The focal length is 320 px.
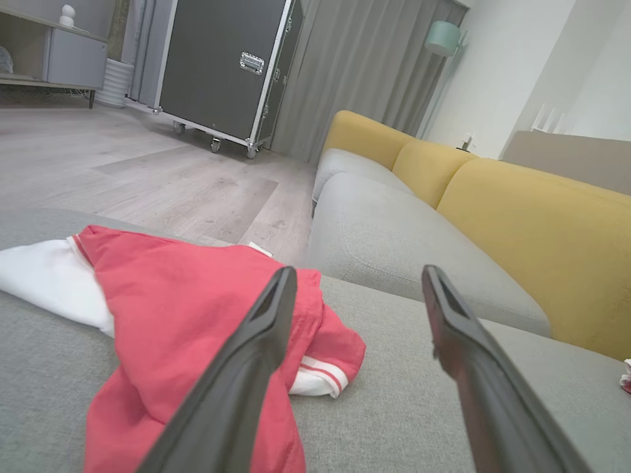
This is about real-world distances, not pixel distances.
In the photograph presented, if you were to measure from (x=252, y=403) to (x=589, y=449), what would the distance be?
1.166 feet

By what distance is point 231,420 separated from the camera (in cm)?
6.7

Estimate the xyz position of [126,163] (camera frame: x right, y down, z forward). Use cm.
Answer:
(-91.7, -35.7, 169.7)

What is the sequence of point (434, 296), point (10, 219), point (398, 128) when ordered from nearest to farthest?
1. point (434, 296)
2. point (10, 219)
3. point (398, 128)

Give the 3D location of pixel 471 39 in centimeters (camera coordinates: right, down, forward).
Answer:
(139.1, -177.0, 275.6)

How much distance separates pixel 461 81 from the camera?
267.7 cm

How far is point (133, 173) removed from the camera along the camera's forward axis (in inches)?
63.70

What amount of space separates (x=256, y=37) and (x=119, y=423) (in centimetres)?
255.4

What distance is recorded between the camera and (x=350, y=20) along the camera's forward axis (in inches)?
124.37

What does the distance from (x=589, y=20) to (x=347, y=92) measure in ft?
7.18

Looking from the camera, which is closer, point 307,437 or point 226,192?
point 307,437

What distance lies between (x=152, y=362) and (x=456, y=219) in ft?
4.70

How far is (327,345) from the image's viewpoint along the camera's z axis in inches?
9.98

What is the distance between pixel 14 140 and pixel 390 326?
1.88m

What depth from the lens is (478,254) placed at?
939mm

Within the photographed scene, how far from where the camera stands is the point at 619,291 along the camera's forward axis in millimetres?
610

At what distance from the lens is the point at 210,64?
7.605 ft

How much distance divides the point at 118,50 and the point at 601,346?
11.435 feet

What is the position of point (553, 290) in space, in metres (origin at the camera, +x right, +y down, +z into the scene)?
(0.622, 0.142, 0.761)

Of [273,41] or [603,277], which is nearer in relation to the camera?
[603,277]

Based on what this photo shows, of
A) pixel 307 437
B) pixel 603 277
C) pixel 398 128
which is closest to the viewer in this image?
pixel 307 437

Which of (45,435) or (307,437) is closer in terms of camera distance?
(45,435)

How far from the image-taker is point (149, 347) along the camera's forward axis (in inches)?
7.49
